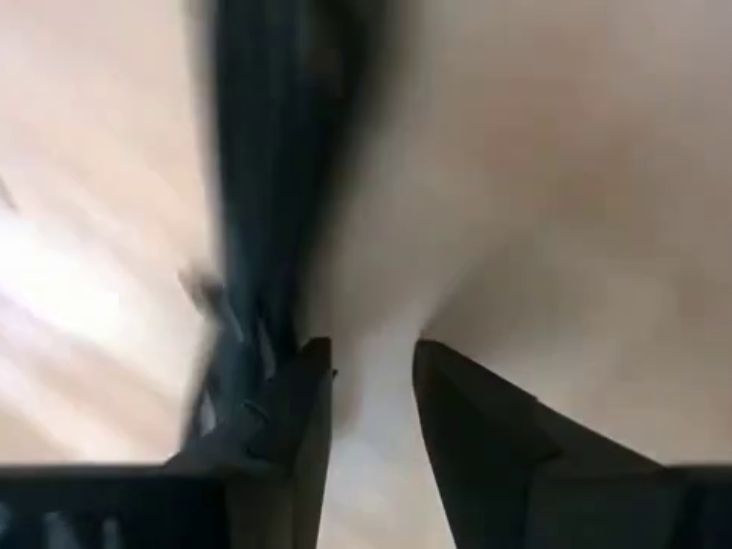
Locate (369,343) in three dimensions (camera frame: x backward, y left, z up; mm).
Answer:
(-111, -1, -15)

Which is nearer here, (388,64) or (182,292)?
(388,64)

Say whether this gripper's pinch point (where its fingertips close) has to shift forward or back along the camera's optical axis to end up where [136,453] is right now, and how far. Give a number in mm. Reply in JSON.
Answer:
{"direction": "forward", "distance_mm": 34}

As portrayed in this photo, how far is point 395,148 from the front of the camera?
0.09 meters

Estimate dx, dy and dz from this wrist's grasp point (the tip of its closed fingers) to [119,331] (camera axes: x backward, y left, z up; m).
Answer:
(-0.018, 0.070, 0.004)

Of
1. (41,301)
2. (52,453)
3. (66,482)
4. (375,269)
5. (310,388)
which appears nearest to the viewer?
(66,482)

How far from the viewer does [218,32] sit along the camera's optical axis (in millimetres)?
94

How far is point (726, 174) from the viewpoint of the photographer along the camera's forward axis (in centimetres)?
8.4

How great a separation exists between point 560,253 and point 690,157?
25 millimetres

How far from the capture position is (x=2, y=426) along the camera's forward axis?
0.15m

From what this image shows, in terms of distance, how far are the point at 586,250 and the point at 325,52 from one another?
0.06 meters

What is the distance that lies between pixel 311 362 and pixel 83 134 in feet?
0.25

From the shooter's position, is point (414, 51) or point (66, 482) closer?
point (66, 482)

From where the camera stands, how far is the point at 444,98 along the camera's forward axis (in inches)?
3.52

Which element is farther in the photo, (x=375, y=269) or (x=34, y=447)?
(x=34, y=447)

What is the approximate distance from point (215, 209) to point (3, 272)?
0.07 m

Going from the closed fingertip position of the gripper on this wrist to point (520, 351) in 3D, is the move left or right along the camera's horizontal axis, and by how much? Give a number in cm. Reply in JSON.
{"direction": "right", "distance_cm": 2.7}

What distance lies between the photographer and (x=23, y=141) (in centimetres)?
11.3

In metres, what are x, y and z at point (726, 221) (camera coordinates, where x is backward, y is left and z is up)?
(-0.086, -0.061, 0.009)

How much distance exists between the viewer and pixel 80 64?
0.10m

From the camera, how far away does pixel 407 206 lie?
98 millimetres

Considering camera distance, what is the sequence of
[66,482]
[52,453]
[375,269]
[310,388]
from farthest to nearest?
[52,453]
[375,269]
[310,388]
[66,482]

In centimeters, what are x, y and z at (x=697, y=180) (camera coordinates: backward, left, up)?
(-8.5, -5.5, 1.6)

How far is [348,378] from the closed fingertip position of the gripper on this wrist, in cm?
1.2

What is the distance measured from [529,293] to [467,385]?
27 mm

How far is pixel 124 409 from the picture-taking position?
137 millimetres

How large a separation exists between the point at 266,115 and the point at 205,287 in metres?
0.04
